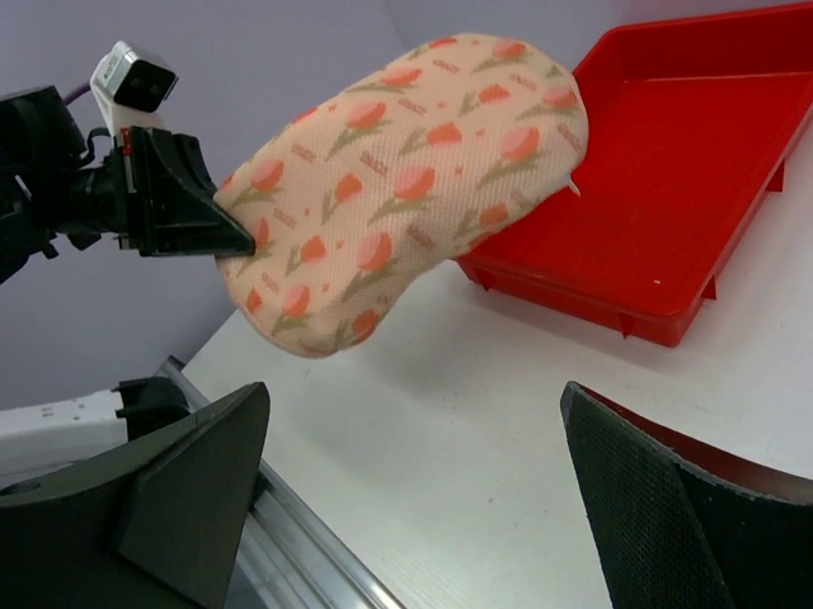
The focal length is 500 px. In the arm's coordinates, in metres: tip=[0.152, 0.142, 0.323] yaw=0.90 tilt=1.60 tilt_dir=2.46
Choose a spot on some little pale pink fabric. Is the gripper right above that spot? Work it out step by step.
Little pale pink fabric: pixel (430, 155)
Going straight down, the gripper lands at: (621, 592)
Offset right in the picture ≈ -0.017 m
Offset up in the picture ≈ 0.211 m
Picture right, in the arm's axes = (cos(yaw), sin(yaw)) = (cos(0.90), sin(0.90)) = (0.622, 0.783)
Picture up, in the arm's axes = (-sin(yaw), cos(yaw)) = (-0.783, 0.622)
Move = offset right * picture right + offset up * picture up = -0.017 * (0.622, 0.783) + 0.211 * (-0.783, 0.622) = (-0.176, 0.118) m
New position = tip + move = (0.152, 0.142) + (-0.176, 0.118) = (-0.024, 0.260) m
Distance to move = sqrt((-0.176)^2 + 0.118^2) = 0.212 m
Lined up (within 0.02 m)? 0.212 >= 0.02, so no
